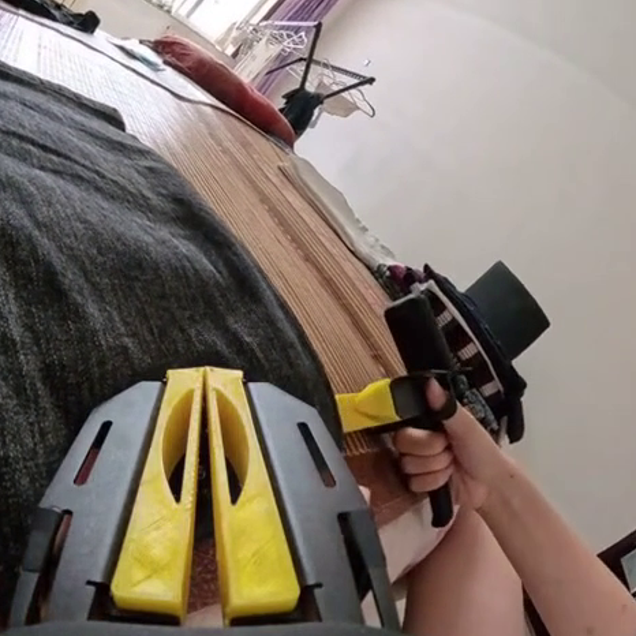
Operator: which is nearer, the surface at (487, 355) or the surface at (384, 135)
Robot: The surface at (487, 355), I think.
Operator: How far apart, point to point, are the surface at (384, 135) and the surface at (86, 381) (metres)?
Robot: Approximately 5.14 meters.
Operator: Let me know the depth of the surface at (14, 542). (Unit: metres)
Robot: Somewhere near 0.09 meters.
